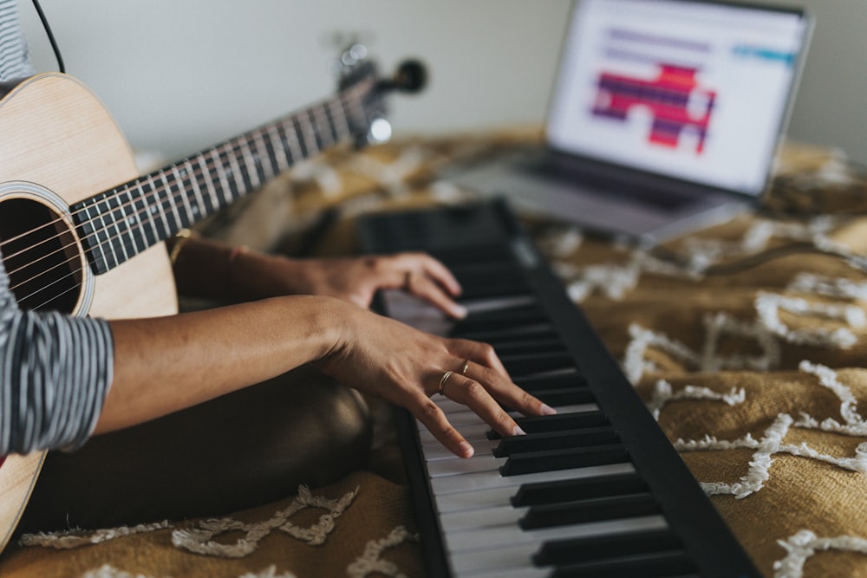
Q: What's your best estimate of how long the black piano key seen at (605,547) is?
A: 89 millimetres
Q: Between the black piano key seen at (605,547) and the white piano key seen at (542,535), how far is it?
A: 40 millimetres
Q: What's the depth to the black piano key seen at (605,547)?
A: 699 millimetres
